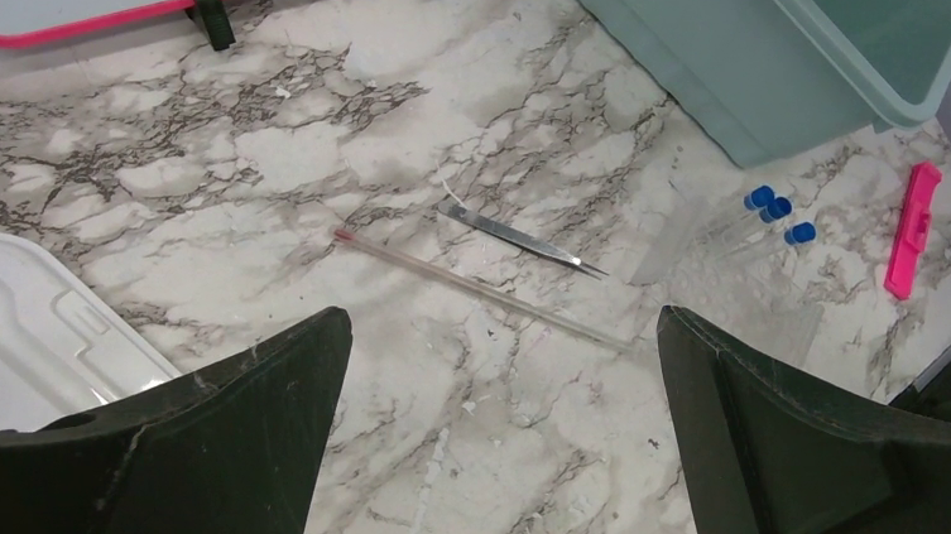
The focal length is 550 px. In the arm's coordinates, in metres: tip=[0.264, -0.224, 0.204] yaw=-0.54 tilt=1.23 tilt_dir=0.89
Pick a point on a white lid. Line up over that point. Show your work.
White lid: at (76, 362)
Spot straight below the gripper: (391, 381)
Offset right in the picture ~ -0.146 m
Offset up in the picture ~ 0.002 m
Picture right, in the arm's axes = (cos(yaw), sin(yaw)) = (cos(-0.54), sin(-0.54)) = (0.858, -0.514)
Picture up, in the arm's axes = (-sin(yaw), cos(yaw)) = (0.514, 0.858)
Move = offset right * picture right + offset up * picture up = -0.146 * (0.858, -0.514) + 0.002 * (0.514, 0.858) = (-0.124, 0.077) m
Target = tip + move = (0.264, -0.224) + (-0.124, 0.077) = (0.140, -0.147) m
Length of the move = sqrt((-0.124)**2 + 0.077**2) = 0.146 m
Lined up already (within 0.02 m)? 0.146 >= 0.02, so no
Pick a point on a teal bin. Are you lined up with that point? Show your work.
Teal bin: at (797, 54)
Spot straight below the gripper: (391, 381)
Offset right in the picture ~ 0.216 m
Offset up in the picture ~ 0.200 m
Picture right, in the arm's axes = (cos(yaw), sin(yaw)) = (cos(-0.54), sin(-0.54)) = (0.858, -0.514)
Picture up, in the arm's axes = (-sin(yaw), cos(yaw)) = (0.514, 0.858)
Move = offset right * picture right + offset up * picture up = 0.216 * (0.858, -0.514) + 0.200 * (0.514, 0.858) = (0.288, 0.061) m
Target = tip + move = (0.264, -0.224) + (0.288, 0.061) = (0.552, -0.163) m
Length of the move = sqrt(0.288**2 + 0.061**2) = 0.294 m
Lined up (within 0.02 m)? 0.294 >= 0.02, so no
